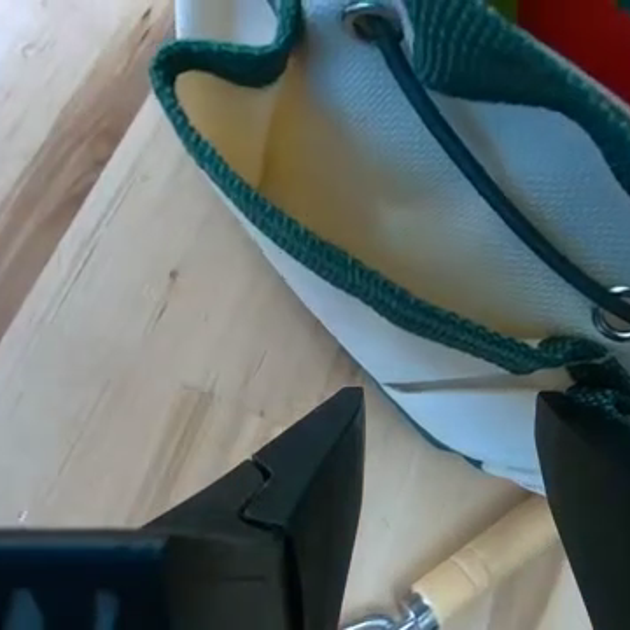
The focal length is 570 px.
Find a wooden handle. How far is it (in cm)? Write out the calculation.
Position in the image: (520, 536)
Opposite edges: (475, 540), (503, 578)
Span in the image = √((503 - 475)² + (578 - 540)²) = 47 px
True span ≈ 1.6 cm
Depth = focal length · true span / span in the image = 570 · 1.6 / 47 = 19.4 cm
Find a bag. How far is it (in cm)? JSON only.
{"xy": [473, 216], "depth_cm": 9.0}
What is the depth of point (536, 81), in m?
0.07
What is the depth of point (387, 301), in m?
0.09
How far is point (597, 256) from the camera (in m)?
0.08
